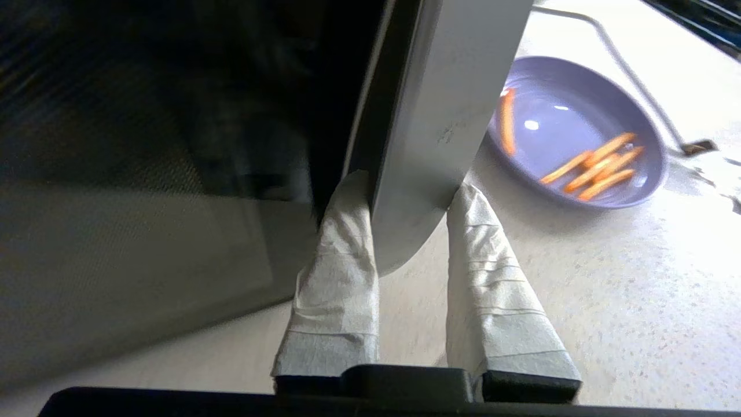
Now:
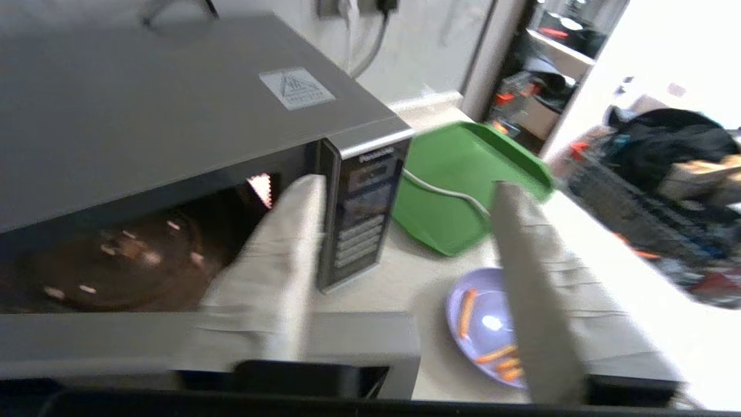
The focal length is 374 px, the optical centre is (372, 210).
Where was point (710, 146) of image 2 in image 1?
out of view
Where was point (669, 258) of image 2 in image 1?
hidden
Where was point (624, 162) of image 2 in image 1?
out of view
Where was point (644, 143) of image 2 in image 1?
out of view
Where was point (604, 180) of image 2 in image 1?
out of view
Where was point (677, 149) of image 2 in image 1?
out of view
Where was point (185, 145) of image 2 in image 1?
out of view
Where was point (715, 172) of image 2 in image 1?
out of view
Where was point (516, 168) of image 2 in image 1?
out of view
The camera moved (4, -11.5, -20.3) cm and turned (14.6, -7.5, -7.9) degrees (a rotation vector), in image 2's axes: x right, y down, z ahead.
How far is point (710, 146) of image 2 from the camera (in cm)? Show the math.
Same point in image 1: out of view, so can't triangulate
Depth ≈ 94.3 cm
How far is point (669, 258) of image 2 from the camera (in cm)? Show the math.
Same point in image 1: hidden, so can't triangulate
Depth ≈ 93.8 cm
